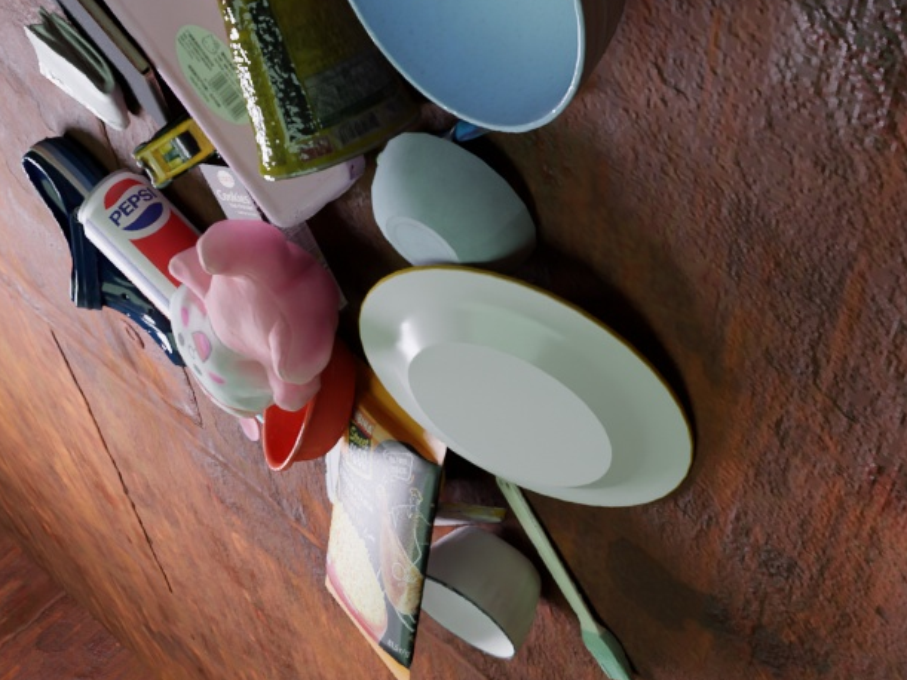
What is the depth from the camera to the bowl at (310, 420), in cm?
108.4
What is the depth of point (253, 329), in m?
0.958
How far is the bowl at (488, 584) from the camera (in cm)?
112.3
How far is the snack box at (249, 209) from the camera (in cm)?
100.4
